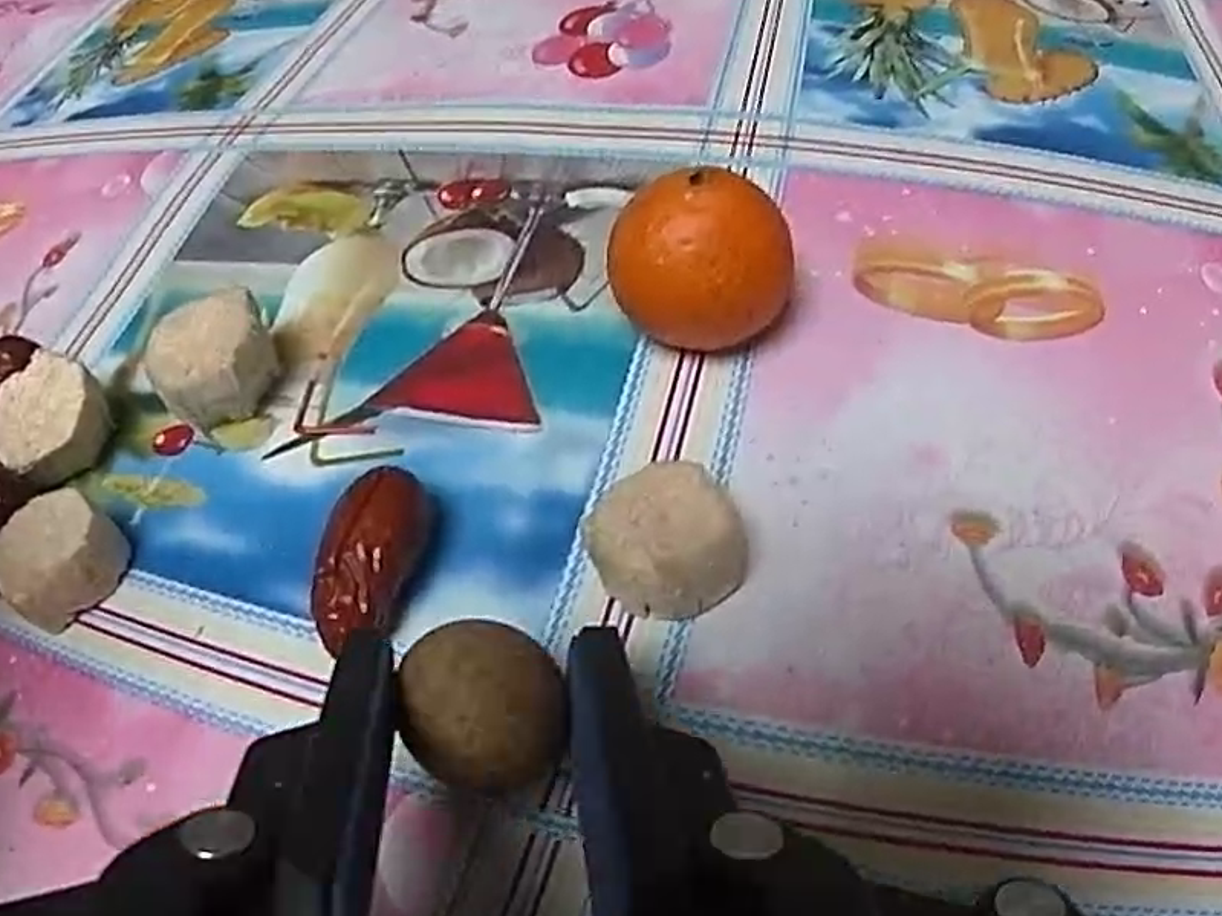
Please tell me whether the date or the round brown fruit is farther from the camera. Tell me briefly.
That would be the date.

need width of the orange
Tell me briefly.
It's about 0.033 m across.

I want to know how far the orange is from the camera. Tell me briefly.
I'd say 0.153 m.

